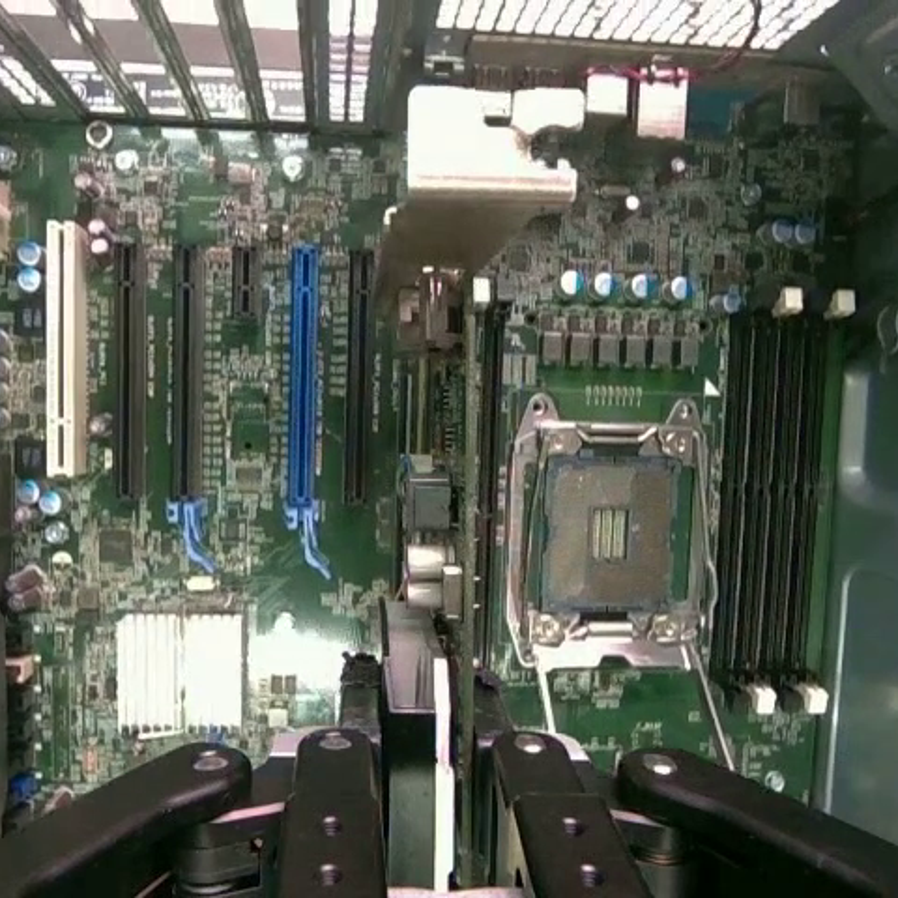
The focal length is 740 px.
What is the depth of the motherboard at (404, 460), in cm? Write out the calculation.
Physical size ≈ 30.3 cm
Endpoints: (15, 465), (831, 455)
Size in the image = sqrt((831 - 15)^2 + (465 - 455)^2) = 816 px
Distance = focal length * physical size / size in the image = 740 * 30.3 / 816 = 27.5 cm
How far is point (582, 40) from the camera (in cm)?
23.1
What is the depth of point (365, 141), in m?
0.26
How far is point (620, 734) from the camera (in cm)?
28.6
